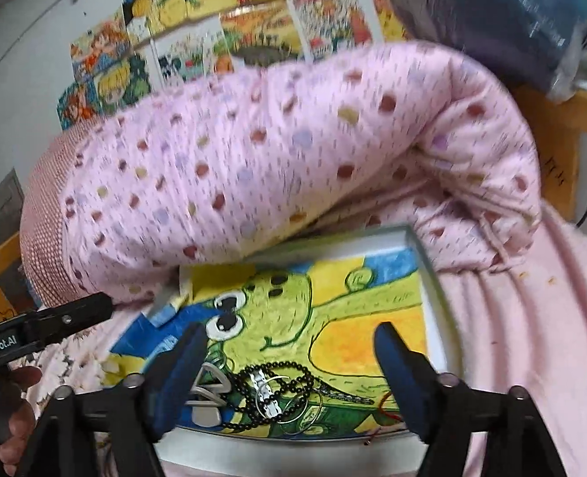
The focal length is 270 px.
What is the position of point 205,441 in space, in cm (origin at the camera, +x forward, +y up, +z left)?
(18.3, -18.0, 7.8)

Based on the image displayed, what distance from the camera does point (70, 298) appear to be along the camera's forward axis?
373mm

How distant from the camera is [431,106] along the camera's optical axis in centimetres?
21.7

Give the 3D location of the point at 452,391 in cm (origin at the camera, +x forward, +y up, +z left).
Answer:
(6.3, -4.6, -4.9)

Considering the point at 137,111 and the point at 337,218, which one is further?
the point at 137,111

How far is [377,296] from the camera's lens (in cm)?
28.1

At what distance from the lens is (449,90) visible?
20.6 centimetres

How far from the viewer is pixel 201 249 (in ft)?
0.98

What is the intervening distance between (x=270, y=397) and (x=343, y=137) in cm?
24.2

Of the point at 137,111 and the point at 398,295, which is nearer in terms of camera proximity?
the point at 398,295

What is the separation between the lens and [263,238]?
29.3cm

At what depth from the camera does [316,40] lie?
0.81 metres

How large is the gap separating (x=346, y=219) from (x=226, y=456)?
0.30 m

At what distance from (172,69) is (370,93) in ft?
3.03

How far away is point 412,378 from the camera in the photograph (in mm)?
73

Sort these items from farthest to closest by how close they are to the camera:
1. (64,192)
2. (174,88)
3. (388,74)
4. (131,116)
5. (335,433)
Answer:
(174,88), (131,116), (64,192), (388,74), (335,433)

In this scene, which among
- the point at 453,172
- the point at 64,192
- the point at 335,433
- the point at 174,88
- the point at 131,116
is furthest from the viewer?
the point at 174,88

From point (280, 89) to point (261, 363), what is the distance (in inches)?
11.83

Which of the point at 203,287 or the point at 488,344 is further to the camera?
the point at 203,287

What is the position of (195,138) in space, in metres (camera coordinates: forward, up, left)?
(0.309, 0.126, 0.122)

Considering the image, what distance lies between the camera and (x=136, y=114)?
382mm

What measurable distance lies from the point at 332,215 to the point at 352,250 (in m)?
0.05

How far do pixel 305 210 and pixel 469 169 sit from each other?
0.18 metres
